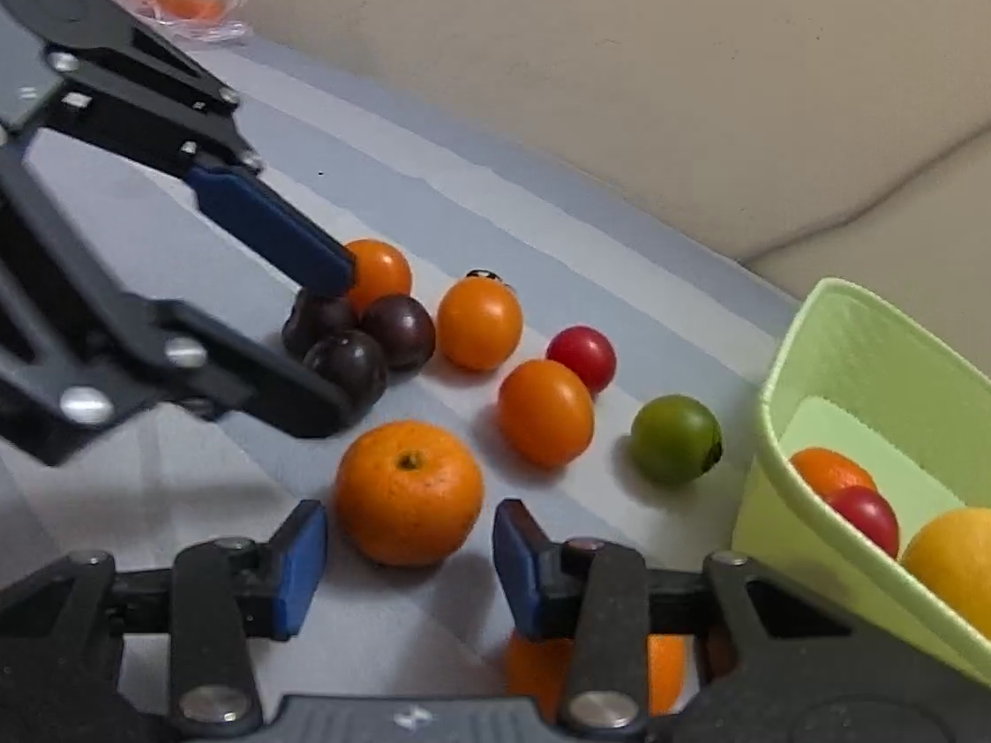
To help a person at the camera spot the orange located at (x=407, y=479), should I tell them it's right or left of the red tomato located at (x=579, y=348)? left
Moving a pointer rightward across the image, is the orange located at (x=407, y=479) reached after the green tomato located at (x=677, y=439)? no
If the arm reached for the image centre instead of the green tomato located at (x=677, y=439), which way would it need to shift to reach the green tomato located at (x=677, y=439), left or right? right
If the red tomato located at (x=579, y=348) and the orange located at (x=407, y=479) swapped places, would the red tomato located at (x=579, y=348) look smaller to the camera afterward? no
